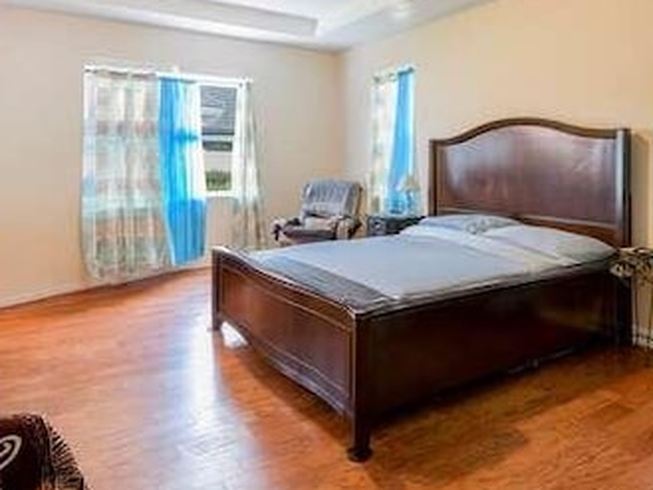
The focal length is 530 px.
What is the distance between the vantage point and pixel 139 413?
9.01ft

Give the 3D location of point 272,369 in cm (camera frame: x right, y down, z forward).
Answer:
(-27, 67, 316)

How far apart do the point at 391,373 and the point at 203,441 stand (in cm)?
84

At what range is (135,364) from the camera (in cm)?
333

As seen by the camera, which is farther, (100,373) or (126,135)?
(126,135)

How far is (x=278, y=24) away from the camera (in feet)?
16.8

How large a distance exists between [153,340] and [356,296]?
1.85m

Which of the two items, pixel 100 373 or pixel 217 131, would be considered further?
pixel 217 131

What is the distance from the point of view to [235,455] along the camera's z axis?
7.69 feet

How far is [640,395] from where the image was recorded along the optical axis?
8.47 feet

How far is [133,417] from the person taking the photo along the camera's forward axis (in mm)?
2712

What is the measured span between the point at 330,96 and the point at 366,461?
4645 mm

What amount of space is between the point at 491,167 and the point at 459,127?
0.61m

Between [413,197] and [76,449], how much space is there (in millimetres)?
3389

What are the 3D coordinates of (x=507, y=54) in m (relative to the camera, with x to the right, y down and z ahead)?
(1.41, -1.48, 3.83)

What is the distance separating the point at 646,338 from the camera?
3.16 meters

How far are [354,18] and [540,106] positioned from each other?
197cm

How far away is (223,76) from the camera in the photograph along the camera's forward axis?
17.8 feet

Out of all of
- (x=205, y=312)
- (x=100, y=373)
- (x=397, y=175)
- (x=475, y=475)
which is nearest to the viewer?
(x=475, y=475)

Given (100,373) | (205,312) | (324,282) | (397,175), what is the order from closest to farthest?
(324,282) → (100,373) → (205,312) → (397,175)

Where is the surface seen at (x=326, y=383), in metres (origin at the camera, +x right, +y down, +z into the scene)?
(0.02, 0.60, 2.49)

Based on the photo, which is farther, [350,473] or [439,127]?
[439,127]

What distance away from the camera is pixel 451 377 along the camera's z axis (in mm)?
2521
